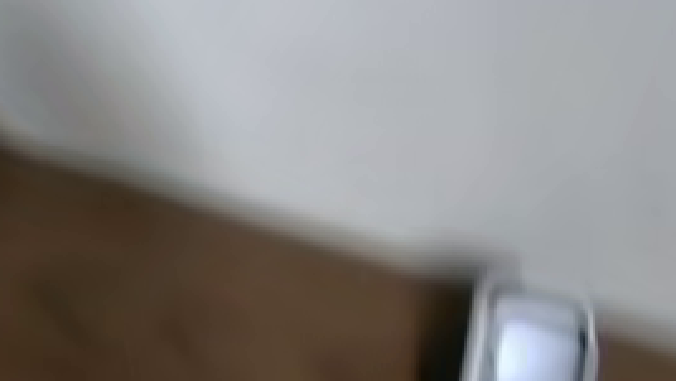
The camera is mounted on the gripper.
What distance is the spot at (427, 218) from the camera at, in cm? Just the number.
56.1
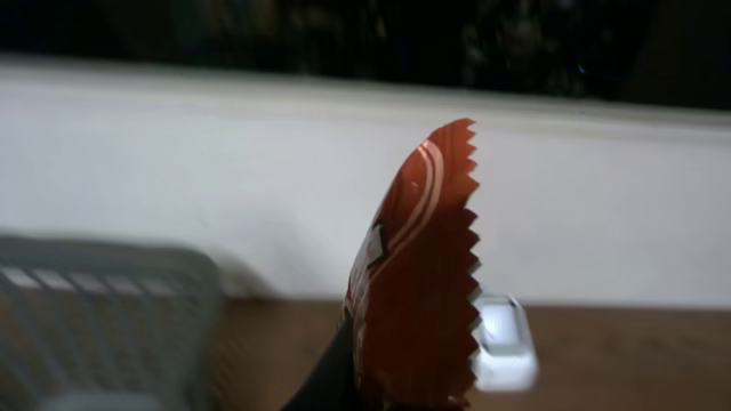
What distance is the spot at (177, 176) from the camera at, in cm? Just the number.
51.1
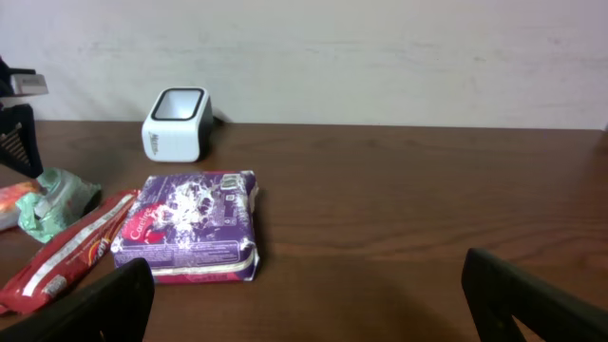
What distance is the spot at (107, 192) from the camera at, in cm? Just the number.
41.4
